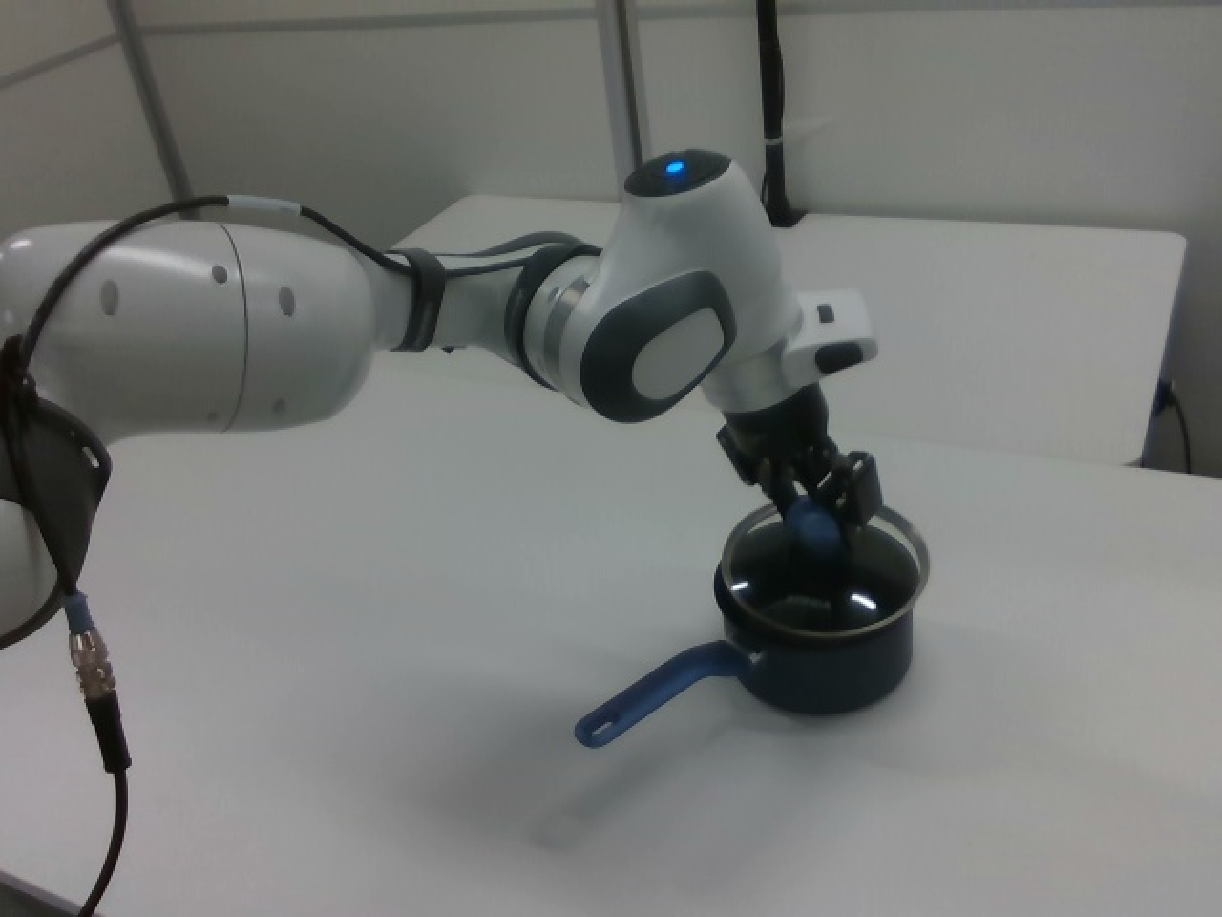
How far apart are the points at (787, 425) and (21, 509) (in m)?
0.508
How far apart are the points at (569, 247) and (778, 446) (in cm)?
20.8
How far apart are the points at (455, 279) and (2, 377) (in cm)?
30.3
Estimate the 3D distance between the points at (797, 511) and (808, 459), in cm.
11.7
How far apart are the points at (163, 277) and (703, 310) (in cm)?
31.9
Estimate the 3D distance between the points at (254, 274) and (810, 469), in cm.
45.2
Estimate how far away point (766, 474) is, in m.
0.914
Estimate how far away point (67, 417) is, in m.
0.521
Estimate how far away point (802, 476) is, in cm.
87.4
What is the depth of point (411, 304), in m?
0.742
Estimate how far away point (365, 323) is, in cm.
62.0
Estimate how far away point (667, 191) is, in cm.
71.1
